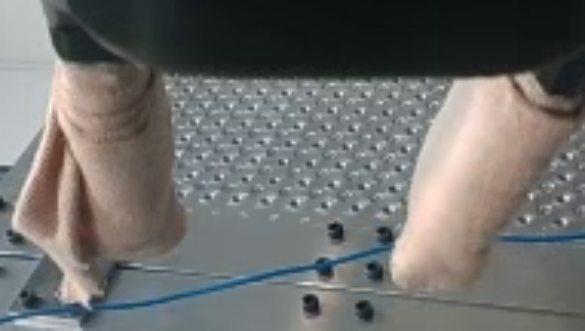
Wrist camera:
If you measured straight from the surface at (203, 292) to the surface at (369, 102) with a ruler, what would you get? Just about 8.2 inches.
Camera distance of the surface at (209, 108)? The camera is 27.2 inches from the surface at (209, 108).
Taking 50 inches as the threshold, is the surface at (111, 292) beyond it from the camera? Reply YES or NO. NO
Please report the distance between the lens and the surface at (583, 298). That's 19.6 inches.
